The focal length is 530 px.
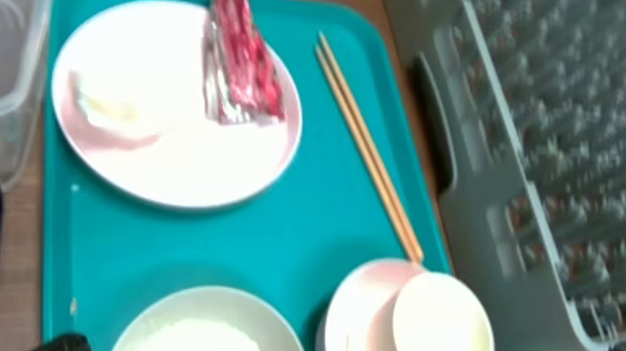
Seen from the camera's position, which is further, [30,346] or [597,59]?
[597,59]

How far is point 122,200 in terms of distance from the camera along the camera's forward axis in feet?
1.259

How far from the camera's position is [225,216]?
0.408 m

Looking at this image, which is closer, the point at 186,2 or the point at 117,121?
the point at 117,121

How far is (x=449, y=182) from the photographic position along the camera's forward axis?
495 millimetres

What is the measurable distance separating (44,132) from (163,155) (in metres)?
0.079

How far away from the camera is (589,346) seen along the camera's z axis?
35.7cm

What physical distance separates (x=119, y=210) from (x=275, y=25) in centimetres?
23.6

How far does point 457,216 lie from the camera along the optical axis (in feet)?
1.553

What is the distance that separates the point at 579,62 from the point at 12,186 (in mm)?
619

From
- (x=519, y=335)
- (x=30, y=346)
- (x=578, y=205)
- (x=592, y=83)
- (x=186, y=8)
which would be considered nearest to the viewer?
(x=30, y=346)

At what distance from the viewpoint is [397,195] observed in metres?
0.478

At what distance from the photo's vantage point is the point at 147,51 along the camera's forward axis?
0.435 m

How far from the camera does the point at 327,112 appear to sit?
489 millimetres

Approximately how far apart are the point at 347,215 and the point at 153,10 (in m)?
0.231

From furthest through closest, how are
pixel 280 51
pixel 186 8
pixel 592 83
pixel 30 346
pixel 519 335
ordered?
pixel 592 83 > pixel 280 51 > pixel 186 8 > pixel 519 335 > pixel 30 346

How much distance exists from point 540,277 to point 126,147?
0.323 meters

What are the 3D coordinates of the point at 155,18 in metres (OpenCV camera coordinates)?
(-0.128, -0.128, 0.439)

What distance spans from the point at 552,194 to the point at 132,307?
42.7cm

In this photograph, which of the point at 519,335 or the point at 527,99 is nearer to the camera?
the point at 519,335

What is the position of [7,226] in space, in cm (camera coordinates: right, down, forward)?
(-19.5, 3.3, 35.0)

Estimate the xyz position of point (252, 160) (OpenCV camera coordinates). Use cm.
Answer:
(-4.8, -1.2, 43.0)

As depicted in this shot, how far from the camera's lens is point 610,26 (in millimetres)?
681
